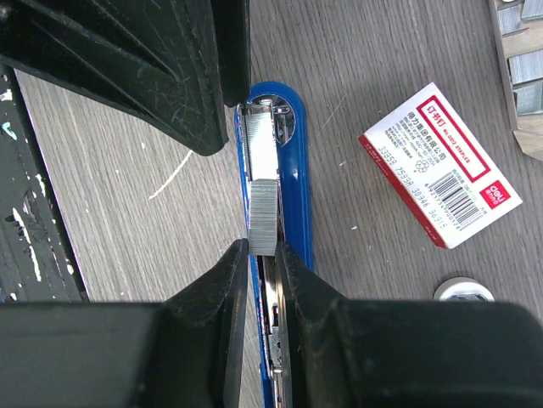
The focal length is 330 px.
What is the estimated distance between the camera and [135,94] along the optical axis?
0.355ft

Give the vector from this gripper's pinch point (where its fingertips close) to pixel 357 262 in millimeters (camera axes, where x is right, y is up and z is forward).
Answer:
(51, -12, 31)

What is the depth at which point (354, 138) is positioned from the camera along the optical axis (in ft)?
0.563

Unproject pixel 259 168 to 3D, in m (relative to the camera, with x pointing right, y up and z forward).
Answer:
(-0.003, 0.017, 0.150)

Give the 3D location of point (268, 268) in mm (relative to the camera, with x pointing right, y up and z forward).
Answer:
(1, -26, 144)

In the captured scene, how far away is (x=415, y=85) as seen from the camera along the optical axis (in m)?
0.163

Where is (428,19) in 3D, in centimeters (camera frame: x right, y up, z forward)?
(7.8, 9.0, 15.8)

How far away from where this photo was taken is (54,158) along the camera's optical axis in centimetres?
20.4

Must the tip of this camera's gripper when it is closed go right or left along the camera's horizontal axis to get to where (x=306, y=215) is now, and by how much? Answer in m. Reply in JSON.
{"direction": "right", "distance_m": 0.023}

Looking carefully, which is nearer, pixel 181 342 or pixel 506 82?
pixel 181 342

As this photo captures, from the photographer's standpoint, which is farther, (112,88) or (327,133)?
(327,133)

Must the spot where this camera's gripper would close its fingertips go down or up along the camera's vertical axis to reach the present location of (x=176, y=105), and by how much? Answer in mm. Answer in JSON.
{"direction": "up", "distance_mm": 51}

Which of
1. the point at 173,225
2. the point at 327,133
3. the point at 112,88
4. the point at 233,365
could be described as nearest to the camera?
the point at 233,365

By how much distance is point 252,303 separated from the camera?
195mm

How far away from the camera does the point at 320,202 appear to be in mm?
179

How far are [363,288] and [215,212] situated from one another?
0.093 meters

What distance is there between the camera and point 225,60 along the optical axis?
5.14 inches

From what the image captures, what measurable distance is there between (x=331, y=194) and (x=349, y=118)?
4.0 centimetres

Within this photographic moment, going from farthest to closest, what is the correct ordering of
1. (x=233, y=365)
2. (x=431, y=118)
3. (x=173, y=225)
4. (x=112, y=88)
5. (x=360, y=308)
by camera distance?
(x=173, y=225) → (x=431, y=118) → (x=112, y=88) → (x=233, y=365) → (x=360, y=308)

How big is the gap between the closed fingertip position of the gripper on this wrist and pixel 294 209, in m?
0.035

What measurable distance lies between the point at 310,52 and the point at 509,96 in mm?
96

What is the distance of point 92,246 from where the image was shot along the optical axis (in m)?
0.208

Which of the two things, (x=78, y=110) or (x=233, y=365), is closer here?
(x=233, y=365)

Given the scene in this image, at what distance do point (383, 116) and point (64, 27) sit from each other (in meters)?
0.138

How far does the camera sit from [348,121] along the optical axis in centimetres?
17.1

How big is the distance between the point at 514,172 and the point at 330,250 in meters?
0.097

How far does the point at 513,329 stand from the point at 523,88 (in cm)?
16.2
